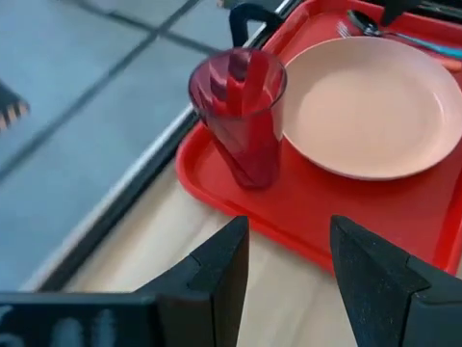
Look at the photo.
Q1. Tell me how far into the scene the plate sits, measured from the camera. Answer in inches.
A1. About 17.9 inches.

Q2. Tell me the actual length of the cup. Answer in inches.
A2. Approximately 5.2 inches.

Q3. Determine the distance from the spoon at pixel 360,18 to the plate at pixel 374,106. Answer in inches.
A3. 7.3 inches or so.

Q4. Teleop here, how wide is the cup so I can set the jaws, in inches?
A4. Approximately 3.0 inches.

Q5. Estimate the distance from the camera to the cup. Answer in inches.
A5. 12.7 inches.

